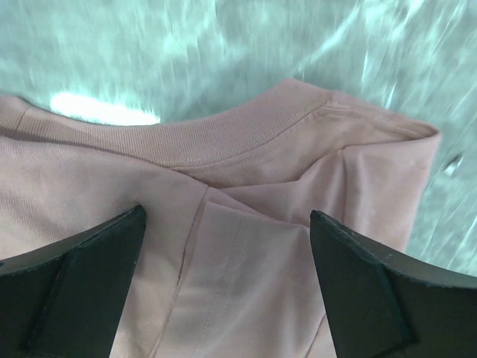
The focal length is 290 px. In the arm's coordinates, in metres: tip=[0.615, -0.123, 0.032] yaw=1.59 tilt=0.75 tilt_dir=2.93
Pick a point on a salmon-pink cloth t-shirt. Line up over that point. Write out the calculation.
Salmon-pink cloth t-shirt: at (229, 184)
Going straight down, the gripper lands at: (224, 213)
Offset right in the image ~ 0.002 m
Offset up in the image ~ 0.015 m
Image right, in the arm's axes = (cos(yaw), sin(yaw)) = (cos(1.59), sin(1.59)) = (-0.019, 1.000)
Image up, in the arm's axes = (-sin(yaw), cos(yaw)) = (-1.000, -0.019)
Move = offset right * image right + offset up * image up = 0.002 * (-0.019, 1.000) + 0.015 * (-1.000, -0.019) = (-0.015, 0.002) m
Goal = tip + move = (0.615, -0.123) + (-0.015, 0.002) = (0.600, -0.121) m
Distance to move = sqrt((-0.015)**2 + 0.002**2) = 0.015 m
Already lined up (within 0.02 m)? 0.015 < 0.02, so yes
